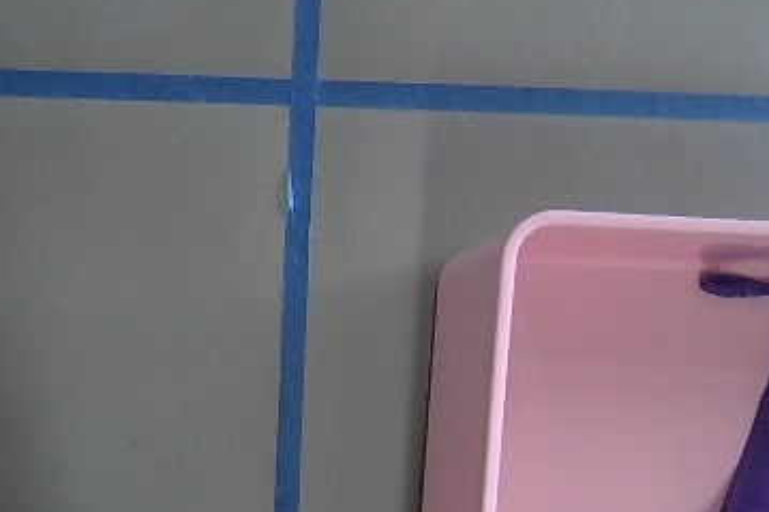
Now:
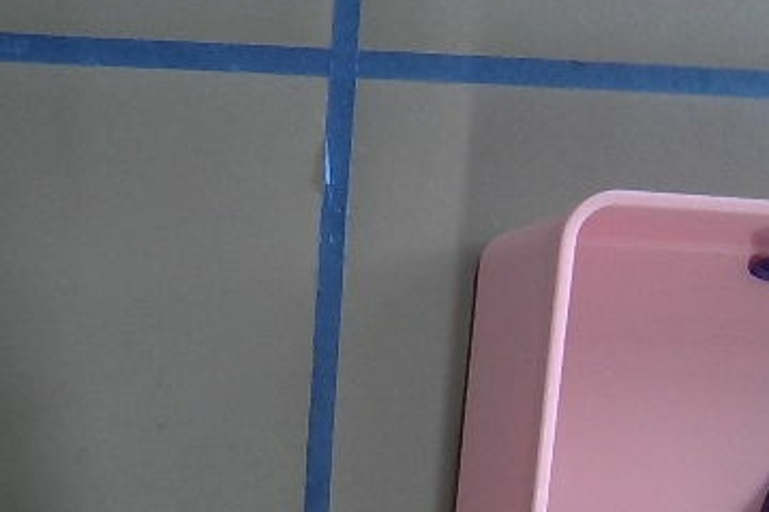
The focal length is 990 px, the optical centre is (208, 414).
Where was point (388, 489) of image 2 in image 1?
[355, 501]
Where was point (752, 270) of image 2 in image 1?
[702, 286]
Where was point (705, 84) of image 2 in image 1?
[652, 108]
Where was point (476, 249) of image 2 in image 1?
[435, 269]
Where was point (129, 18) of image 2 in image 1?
[98, 52]
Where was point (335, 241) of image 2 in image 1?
[299, 262]
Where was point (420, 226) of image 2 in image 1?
[381, 247]
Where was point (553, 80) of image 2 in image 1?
[506, 106]
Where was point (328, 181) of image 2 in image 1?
[291, 205]
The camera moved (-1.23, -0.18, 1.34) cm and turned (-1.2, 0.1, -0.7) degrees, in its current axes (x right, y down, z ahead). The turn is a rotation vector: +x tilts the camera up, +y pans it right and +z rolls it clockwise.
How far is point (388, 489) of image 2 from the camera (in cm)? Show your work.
Same point in image 1: (355, 501)
Lens distortion: small
Corrected for the turn = (355, 501) rotated by (1.2, -0.1, 0.7) degrees = (352, 482)
Disparity in x = 352 - 388 = -36 px
Pixels from centre = 352 - 208 = 144 px
Depth = (focal length × move right - pixels from centre × move ahead) / disparity = (990 × (-1.23) - 144 × 1.34) / (-36) = (-1217.7 - 192.96) / (-36) = -1410.66 / (-36) = 39.2 cm
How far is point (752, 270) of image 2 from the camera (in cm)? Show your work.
Same point in image 1: (702, 286)
Lens distortion: small
Corrected for the turn = (702, 286) rotated by (1.2, -0.1, 0.7) degrees = (703, 271)
Disparity in x = 703 - 752 = -49 px
Pixels from centre = 703 - 208 = 495 px
Depth = (focal length × move right - pixels from centre × move ahead) / disparity = (990 × (-1.23) - 495 × 1.34) / (-49) = (-1217.7 - 663.3) / (-49) = -1881 / (-49) = 38.4 cm
